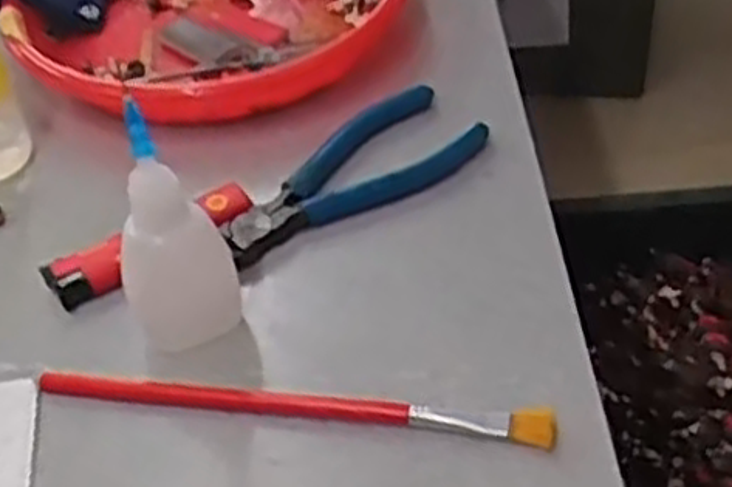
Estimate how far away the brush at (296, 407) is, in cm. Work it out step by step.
Opposite edges: (38, 388), (558, 430)
Actual size across the line of sight ~ 16.9 cm
Size in the image = sqrt((558 - 38)**2 + (430 - 388)**2) = 522 px
Focal length ~ 1050 px
Depth = focal length * actual size / size in the image = 1050 * 16.9 / 522 = 34.0 cm
